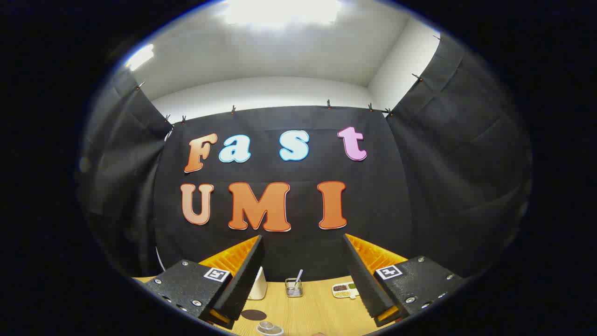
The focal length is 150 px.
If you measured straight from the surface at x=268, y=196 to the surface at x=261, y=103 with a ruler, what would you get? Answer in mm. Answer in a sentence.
The actual distance between the surface at x=268, y=196 and the surface at x=261, y=103 is close to 1367 mm.
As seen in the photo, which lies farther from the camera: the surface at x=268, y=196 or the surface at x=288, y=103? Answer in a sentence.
Comparing the surface at x=288, y=103 and the surface at x=268, y=196, the more distant object is the surface at x=288, y=103.
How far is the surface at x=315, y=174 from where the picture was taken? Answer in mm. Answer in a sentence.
Measured from the camera, the surface at x=315, y=174 is 868 mm away.
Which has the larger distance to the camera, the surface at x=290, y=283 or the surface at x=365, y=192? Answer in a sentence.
Between the surface at x=290, y=283 and the surface at x=365, y=192, the object deeper in the scene is the surface at x=365, y=192.
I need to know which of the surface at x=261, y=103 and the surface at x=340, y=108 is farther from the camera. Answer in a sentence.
Between the surface at x=261, y=103 and the surface at x=340, y=108, the object deeper in the scene is the surface at x=261, y=103.
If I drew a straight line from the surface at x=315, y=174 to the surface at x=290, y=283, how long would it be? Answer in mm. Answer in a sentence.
Taking depth into account, the surface at x=315, y=174 and the surface at x=290, y=283 are 699 mm apart.
